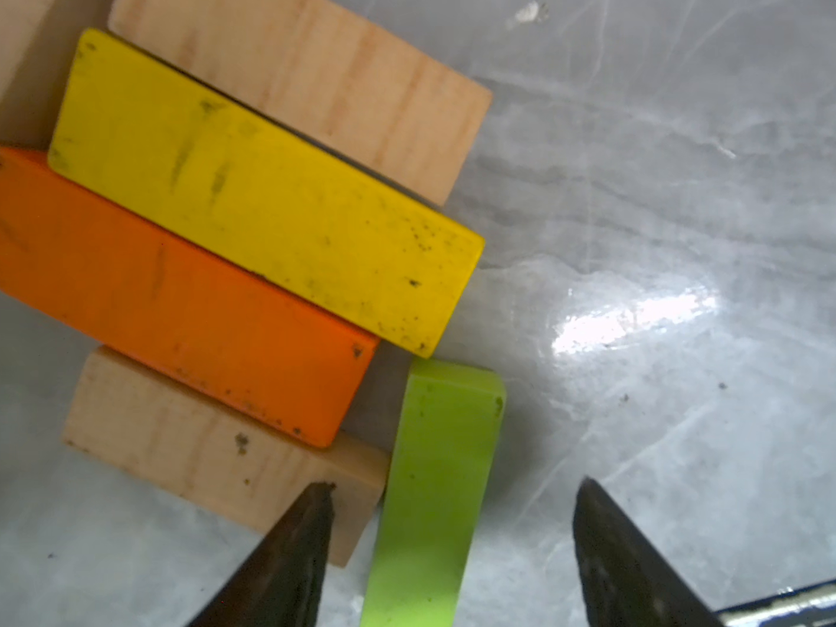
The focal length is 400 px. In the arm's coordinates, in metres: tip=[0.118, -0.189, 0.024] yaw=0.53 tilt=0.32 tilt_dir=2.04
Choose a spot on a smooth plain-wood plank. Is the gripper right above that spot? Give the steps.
Smooth plain-wood plank: pixel (207, 9)
Where the gripper would land: (451, 503)
Offset right in the picture ≈ -0.048 m
Offset up in the picture ≈ 0.102 m
Picture right, in the arm's axes = (cos(yaw), sin(yaw)) = (cos(0.53), sin(0.53)) = (0.863, 0.506)
Picture up, in the arm's axes = (-sin(yaw), cos(yaw)) = (-0.506, 0.863)
Move = offset right * picture right + offset up * picture up = -0.048 * (0.863, 0.506) + 0.102 * (-0.506, 0.863) = (-0.093, 0.064) m
Goal = tip + move = (0.118, -0.189) + (-0.093, 0.064) = (0.025, -0.125) m
Distance to move = sqrt((-0.093)^2 + 0.064^2) = 0.113 m
Lined up (within 0.02 m)? 0.113 >= 0.02, so no
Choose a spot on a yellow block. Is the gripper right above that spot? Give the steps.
Yellow block: pixel (168, 148)
Where the gripper would land: (451, 503)
Offset right in the picture ≈ -0.058 m
Offset up in the picture ≈ 0.077 m
Picture right, in the arm's axes = (cos(yaw), sin(yaw)) = (cos(0.53), sin(0.53)) = (0.863, 0.506)
Picture up, in the arm's axes = (-sin(yaw), cos(yaw)) = (-0.506, 0.863)
Move = offset right * picture right + offset up * picture up = -0.058 * (0.863, 0.506) + 0.077 * (-0.506, 0.863) = (-0.089, 0.037) m
Goal = tip + move = (0.118, -0.189) + (-0.089, 0.037) = (0.029, -0.152) m
Distance to move = sqrt((-0.089)^2 + 0.037^2) = 0.096 m
Lined up (within 0.02 m)? 0.096 >= 0.02, so no
